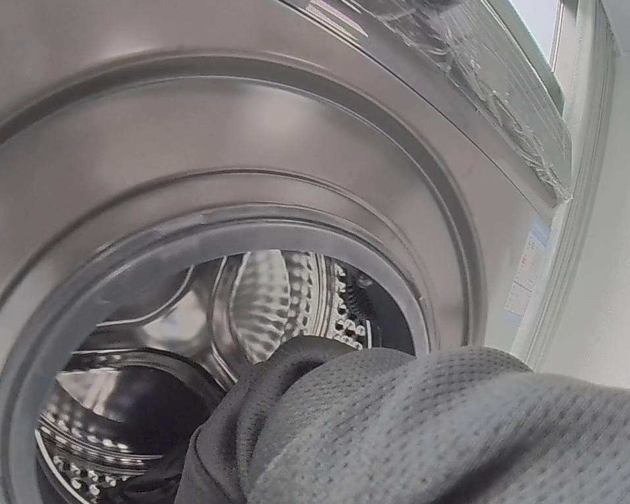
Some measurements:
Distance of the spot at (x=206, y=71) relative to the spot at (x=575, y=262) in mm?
2494
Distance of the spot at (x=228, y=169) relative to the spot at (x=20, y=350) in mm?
122
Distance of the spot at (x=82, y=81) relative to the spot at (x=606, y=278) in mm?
2638
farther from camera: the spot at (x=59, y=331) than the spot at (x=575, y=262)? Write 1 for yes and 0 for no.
0
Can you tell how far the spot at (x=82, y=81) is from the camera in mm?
116
